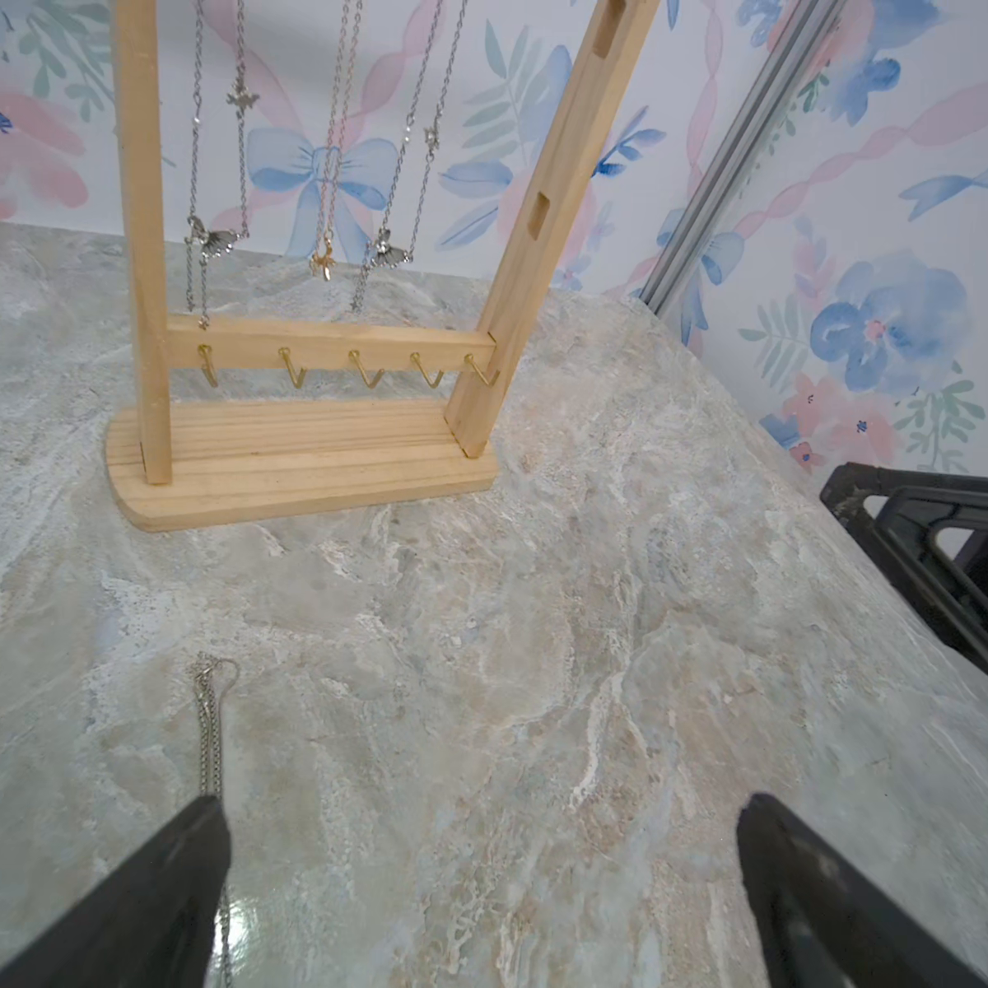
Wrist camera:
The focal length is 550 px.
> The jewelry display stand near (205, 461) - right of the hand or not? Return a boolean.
false
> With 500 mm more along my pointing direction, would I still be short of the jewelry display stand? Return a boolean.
false
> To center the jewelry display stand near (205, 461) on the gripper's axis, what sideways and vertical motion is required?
left: 169 mm, down: 41 mm
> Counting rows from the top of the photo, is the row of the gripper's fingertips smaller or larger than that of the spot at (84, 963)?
smaller
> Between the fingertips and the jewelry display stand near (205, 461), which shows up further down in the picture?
the fingertips
